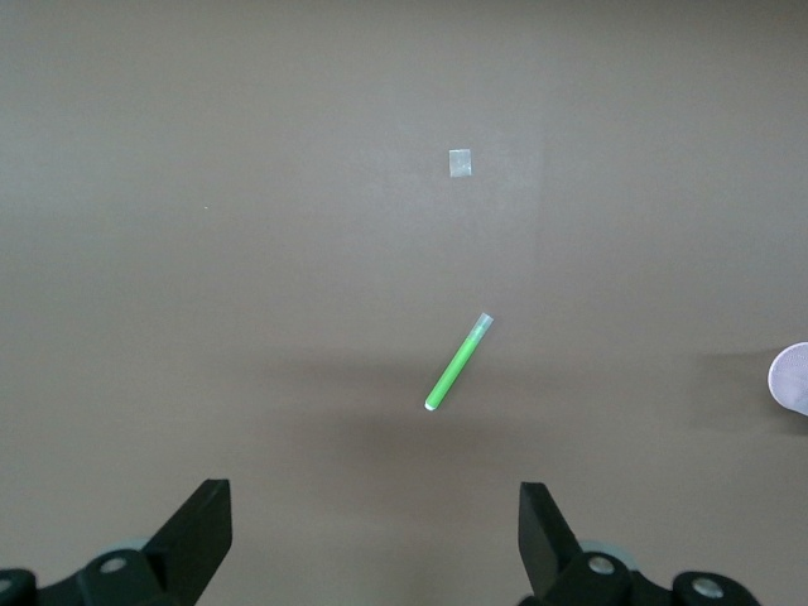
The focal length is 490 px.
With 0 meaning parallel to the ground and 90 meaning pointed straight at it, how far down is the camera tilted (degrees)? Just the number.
83
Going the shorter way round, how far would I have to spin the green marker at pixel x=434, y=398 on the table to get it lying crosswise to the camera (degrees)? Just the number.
58
